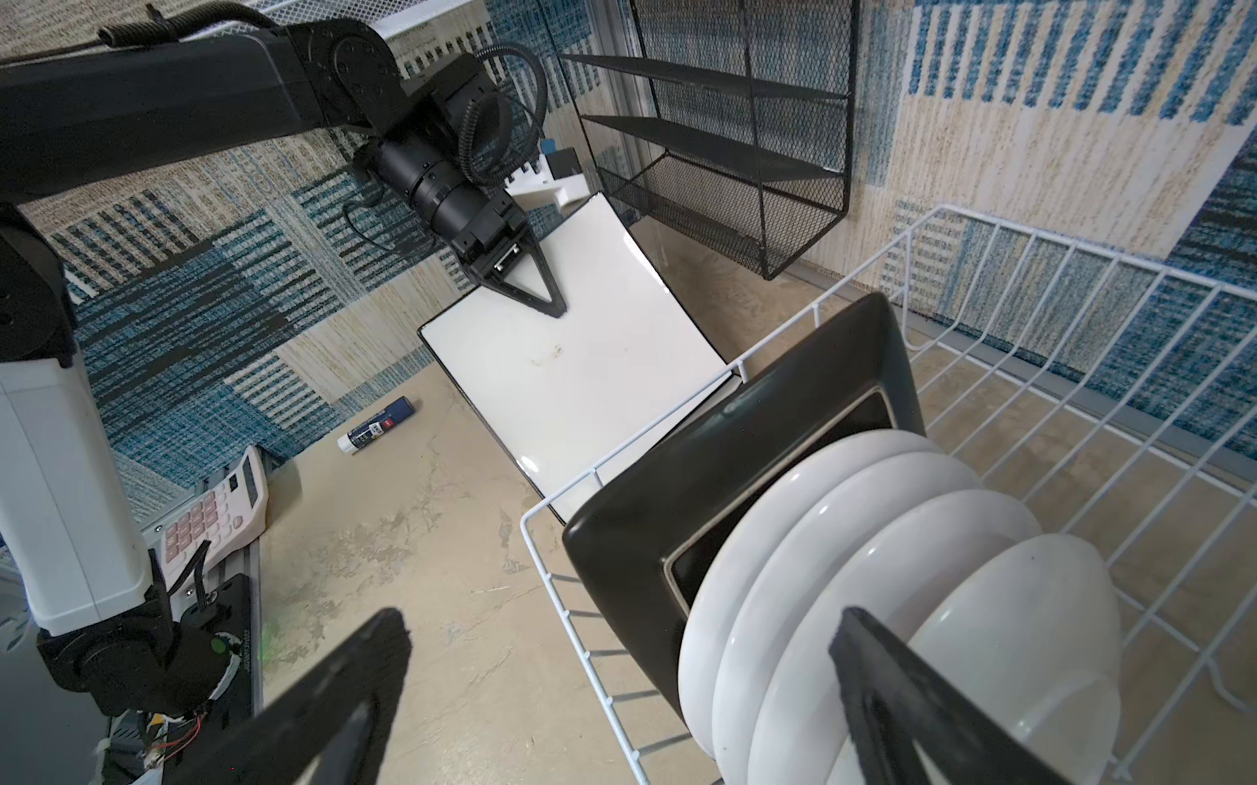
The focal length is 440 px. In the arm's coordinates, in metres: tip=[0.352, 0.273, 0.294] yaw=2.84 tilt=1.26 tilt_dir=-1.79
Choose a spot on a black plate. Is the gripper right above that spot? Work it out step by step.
Black plate: at (679, 489)
Going straight down, the gripper lands at: (705, 755)
Offset right in the image ≈ 0.011 m, ignoring height (the point only appears left of the landing spot because of the viewpoint)
Offset up in the image ≈ 0.077 m
Image right, in the arm's axes = (cos(yaw), sin(yaw)) = (cos(2.84), sin(2.84)) = (-0.955, 0.297)
Image up, in the arm's axes = (-sin(yaw), cos(yaw)) = (-0.297, -0.955)
Move = offset right × image right + offset up × image up = 0.011 × (-0.955, 0.297) + 0.077 × (-0.297, -0.955) = (-0.033, -0.070) m
Target = tip + move = (0.352, 0.273) + (-0.033, -0.070) = (0.319, 0.203) m
Distance to move = √((-0.033)² + (-0.070)²) = 0.077 m
Lined up (within 0.02 m)? 0.077 ≥ 0.02, so no
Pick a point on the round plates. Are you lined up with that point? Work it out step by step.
Round plates: at (850, 530)
Going straight down, the gripper lands at: (705, 755)
Offset right in the image ≈ 0.078 m
Offset up in the image ≈ 0.059 m
Image right, in the arm's axes = (cos(yaw), sin(yaw)) = (cos(2.84), sin(2.84)) = (-0.955, 0.297)
Image up, in the arm's axes = (-sin(yaw), cos(yaw)) = (-0.297, -0.955)
Move = offset right × image right + offset up × image up = 0.078 × (-0.955, 0.297) + 0.059 × (-0.297, -0.955) = (-0.092, -0.033) m
Target = tip + move = (0.352, 0.273) + (-0.092, -0.033) = (0.260, 0.240) m
Distance to move = √((-0.092)² + (-0.033)²) = 0.098 m
Lined up (within 0.02 m)? 0.098 ≥ 0.02, so no
